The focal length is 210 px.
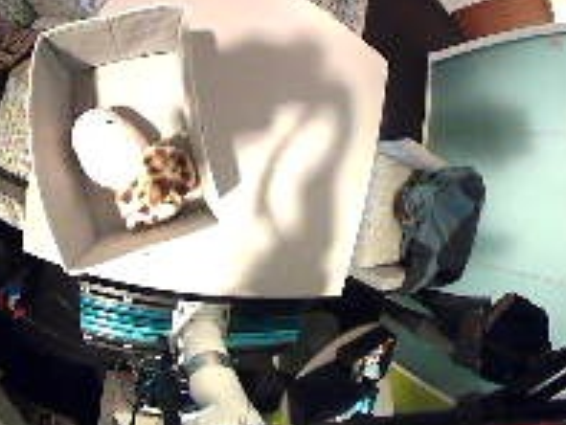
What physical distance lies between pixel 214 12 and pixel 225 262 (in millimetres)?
561

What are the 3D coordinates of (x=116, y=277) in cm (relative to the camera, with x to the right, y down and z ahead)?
(-32.8, 13.6, 35.3)

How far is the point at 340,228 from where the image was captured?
58.6cm

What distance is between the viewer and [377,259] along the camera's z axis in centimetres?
115.7

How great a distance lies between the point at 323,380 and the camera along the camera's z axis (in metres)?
0.941

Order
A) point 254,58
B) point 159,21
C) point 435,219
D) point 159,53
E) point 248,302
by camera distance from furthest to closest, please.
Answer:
1. point 435,219
2. point 248,302
3. point 254,58
4. point 159,53
5. point 159,21

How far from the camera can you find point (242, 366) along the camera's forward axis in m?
1.376

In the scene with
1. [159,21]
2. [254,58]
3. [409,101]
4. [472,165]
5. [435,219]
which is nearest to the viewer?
[159,21]

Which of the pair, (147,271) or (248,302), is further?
(248,302)

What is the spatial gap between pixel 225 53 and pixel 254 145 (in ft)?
0.704

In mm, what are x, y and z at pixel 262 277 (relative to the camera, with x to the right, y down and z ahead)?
(-48, 153, 499)

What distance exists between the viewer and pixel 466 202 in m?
1.065

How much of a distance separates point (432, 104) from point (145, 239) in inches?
114.87

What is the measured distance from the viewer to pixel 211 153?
40.5 cm

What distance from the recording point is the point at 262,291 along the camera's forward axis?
1.660 feet

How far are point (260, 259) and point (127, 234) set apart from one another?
0.919 feet

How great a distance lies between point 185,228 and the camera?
28.1 centimetres

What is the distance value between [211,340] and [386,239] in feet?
3.511

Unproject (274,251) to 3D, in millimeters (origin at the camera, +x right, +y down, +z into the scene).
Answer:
(-20, 92, 503)

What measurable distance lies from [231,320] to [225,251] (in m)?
0.210

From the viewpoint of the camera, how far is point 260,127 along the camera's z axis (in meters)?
0.441

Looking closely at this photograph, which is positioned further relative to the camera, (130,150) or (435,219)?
(435,219)
